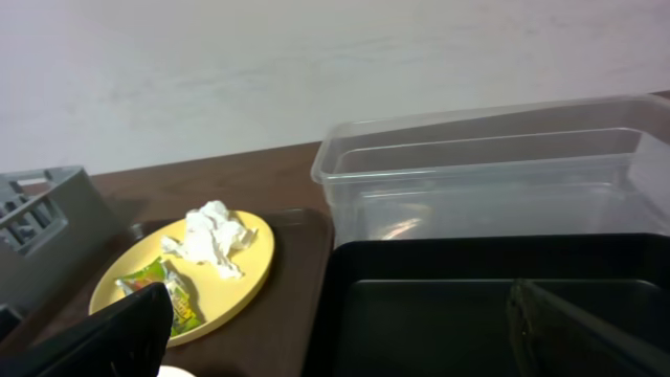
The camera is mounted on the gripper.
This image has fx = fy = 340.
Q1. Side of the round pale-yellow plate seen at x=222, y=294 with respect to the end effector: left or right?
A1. left

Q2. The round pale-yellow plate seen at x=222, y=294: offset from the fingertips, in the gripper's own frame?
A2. Left 10.8 centimetres, down 16.1 centimetres and forward 18.4 centimetres.

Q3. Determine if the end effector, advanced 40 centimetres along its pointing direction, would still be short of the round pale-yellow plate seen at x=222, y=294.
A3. Nope.

